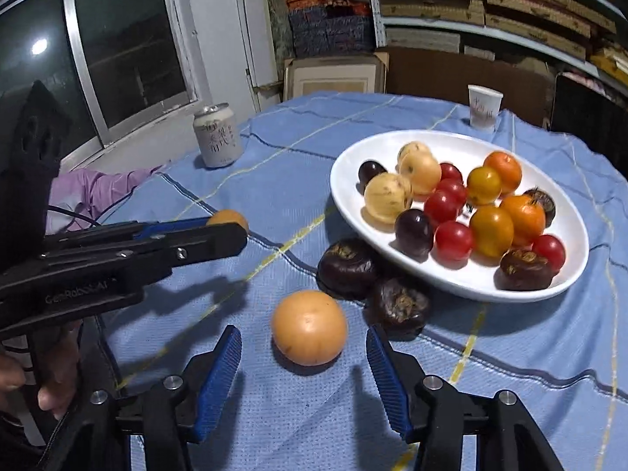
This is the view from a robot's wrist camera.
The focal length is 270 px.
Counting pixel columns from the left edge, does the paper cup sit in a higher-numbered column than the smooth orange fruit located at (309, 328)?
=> yes
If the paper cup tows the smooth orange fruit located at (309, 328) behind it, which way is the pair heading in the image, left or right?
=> right
